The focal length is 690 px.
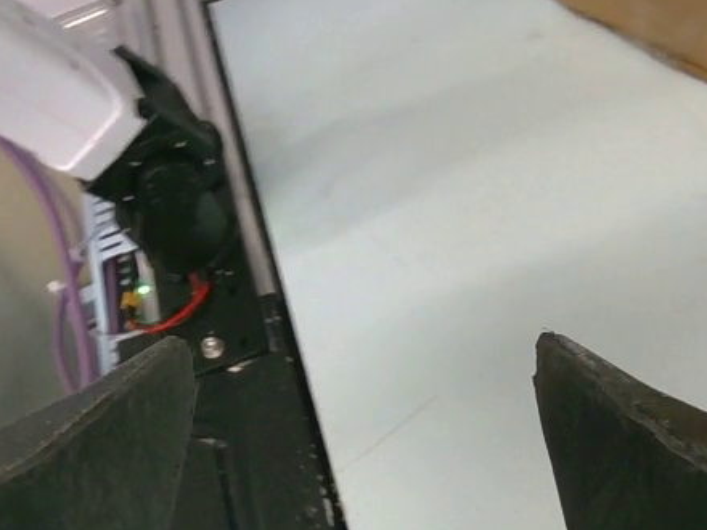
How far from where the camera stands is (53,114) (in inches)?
13.27

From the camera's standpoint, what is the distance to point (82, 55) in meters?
0.346

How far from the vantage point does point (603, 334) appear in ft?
1.351

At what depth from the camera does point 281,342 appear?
455mm

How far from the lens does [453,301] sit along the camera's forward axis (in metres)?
0.444

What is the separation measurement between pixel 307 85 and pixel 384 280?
7.48 inches

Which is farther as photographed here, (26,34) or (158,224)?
(158,224)

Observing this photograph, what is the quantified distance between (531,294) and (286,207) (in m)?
0.186

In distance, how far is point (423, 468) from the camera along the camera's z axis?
0.401 m

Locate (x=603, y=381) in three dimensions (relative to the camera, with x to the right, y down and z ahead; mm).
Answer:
(40, 19, 110)

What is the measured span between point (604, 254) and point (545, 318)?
0.190 ft

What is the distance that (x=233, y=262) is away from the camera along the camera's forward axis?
48.3 centimetres

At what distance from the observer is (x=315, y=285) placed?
472 mm

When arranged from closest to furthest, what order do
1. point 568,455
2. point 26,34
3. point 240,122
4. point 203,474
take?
point 568,455
point 26,34
point 203,474
point 240,122

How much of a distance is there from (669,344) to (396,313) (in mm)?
165

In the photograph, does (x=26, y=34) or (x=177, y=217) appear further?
(x=177, y=217)

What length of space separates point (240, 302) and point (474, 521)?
205 mm

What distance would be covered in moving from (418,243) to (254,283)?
11.5 centimetres

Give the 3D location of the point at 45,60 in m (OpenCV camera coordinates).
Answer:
(-0.141, -0.094, 0.319)

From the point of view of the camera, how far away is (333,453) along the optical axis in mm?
417

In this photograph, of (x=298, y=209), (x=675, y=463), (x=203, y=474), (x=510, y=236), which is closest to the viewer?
(x=675, y=463)

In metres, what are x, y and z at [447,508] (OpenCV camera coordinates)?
(0.053, 0.137, 0.388)

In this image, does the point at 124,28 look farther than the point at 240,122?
Yes
